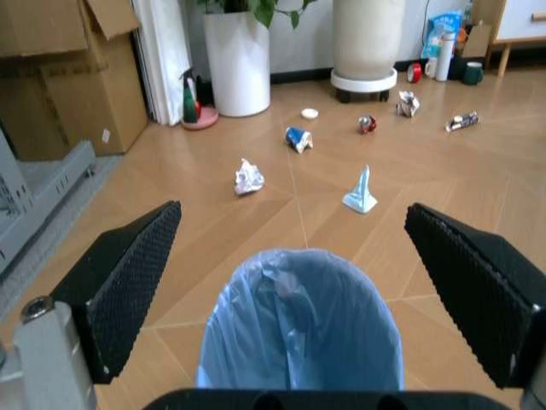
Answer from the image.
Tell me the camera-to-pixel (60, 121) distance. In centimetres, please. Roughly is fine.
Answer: Roughly 127cm.
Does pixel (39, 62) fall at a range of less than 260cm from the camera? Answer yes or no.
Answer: Yes
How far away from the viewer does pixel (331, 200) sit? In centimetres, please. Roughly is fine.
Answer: About 97cm from the camera.
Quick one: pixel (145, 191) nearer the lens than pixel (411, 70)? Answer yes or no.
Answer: Yes
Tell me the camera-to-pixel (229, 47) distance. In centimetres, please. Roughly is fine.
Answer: About 144cm from the camera.
